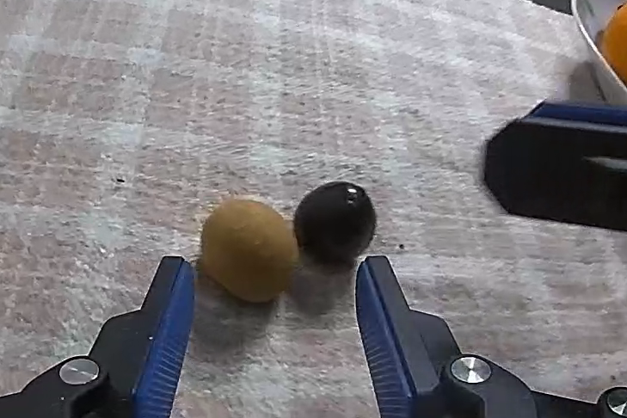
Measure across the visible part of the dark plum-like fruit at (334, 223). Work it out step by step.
Actual size ≈ 2.7 cm
Opposite edges: (322, 185), (349, 267)
Apparent size = √((349 - 322)² + (267 - 185)²) = 86 px
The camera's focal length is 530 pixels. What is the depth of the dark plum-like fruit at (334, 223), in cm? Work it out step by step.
Depth = focal length × actual size / apparent size = 530 × 2.7 / 86 = 16.6 cm
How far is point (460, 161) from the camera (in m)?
0.20
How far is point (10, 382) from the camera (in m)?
0.11
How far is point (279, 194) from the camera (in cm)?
17.2
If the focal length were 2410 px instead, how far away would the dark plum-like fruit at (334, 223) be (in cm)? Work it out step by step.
Depth = focal length × actual size / apparent size = 2410 × 2.7 / 86 = 75.7 cm
